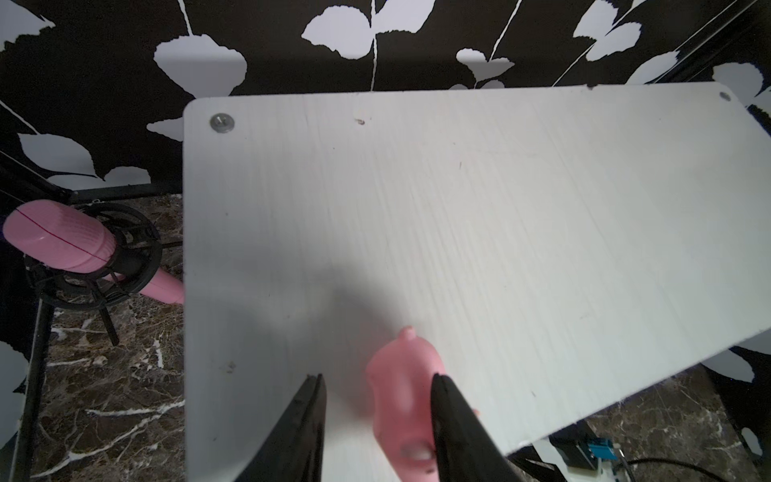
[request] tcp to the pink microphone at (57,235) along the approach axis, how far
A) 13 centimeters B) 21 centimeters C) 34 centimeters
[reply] A
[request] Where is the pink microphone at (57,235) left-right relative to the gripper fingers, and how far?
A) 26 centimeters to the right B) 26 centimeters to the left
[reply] B
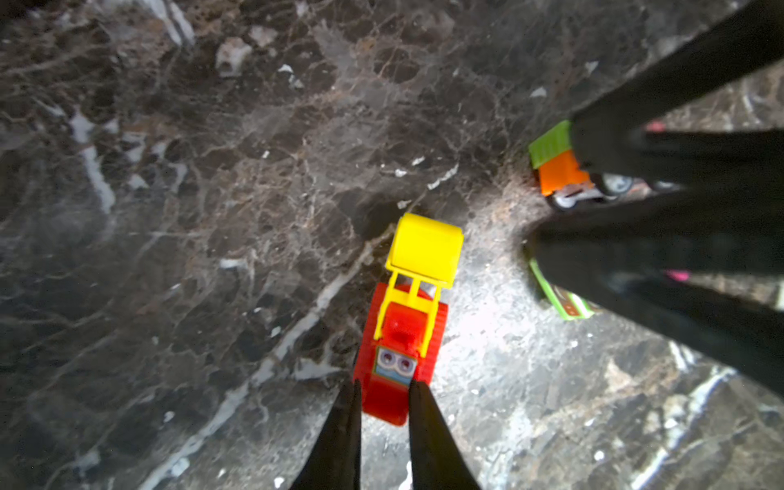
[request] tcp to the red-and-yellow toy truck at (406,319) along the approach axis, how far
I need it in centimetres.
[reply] 1 centimeter
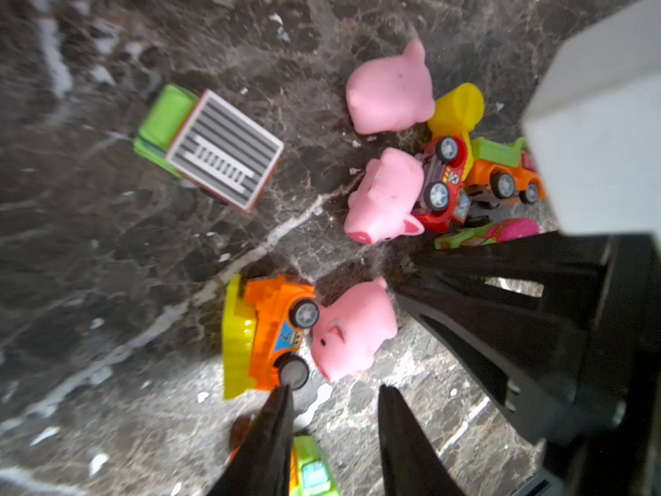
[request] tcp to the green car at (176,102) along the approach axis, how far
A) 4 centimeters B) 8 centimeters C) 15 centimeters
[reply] A
